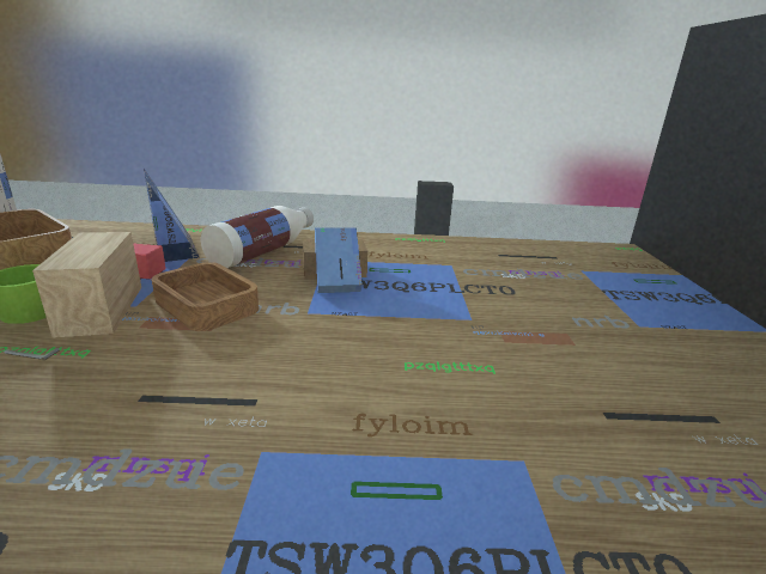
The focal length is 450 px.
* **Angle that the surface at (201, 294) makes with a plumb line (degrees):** 90
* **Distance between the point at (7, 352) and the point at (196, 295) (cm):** 15.7
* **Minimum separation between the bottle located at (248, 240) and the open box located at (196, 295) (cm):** 3.1
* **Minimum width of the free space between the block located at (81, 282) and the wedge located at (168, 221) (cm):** 7.5
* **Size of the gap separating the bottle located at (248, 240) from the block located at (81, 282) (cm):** 8.5
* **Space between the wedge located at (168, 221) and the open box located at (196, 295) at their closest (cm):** 8.6
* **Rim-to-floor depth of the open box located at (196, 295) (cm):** 1.9
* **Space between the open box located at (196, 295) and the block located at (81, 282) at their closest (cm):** 2.1
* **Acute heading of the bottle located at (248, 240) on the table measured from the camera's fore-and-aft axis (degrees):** 28
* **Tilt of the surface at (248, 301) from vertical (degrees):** 0
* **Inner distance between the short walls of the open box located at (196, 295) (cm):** 8.8
